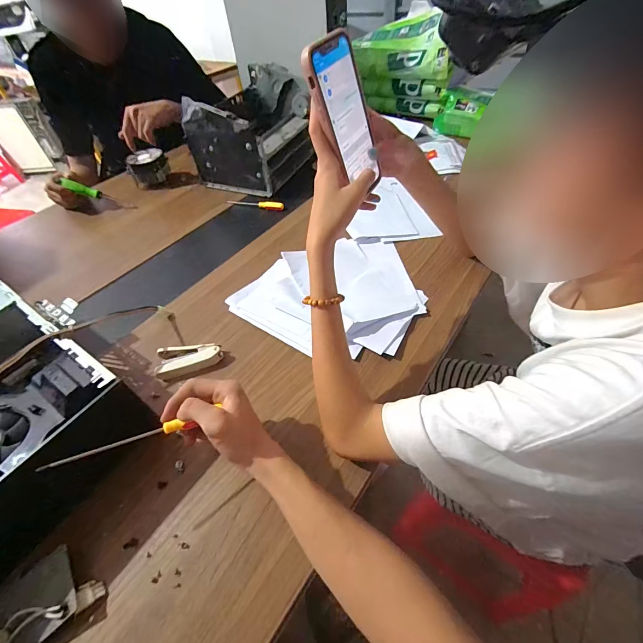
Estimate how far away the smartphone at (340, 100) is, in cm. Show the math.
Opposite edges: (332, 31), (370, 191)
True size across the view ~ 17.4 cm
Size in the image = sqrt((370 - 332)**2 + (191 - 31)**2) = 164 px
Focal length ~ 320 px
Depth = focal length * true size / size in the image = 320 * 17.4 / 164 = 34.0 cm
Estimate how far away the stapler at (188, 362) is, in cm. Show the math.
Opposite edges: (154, 371), (223, 353)
True size across the view ~ 10.3 cm
Size in the image = sqrt((223 - 154)**2 + (371 - 353)**2) = 71 px
Depth = focal length * true size / size in the image = 320 * 10.3 / 71 = 46.4 cm
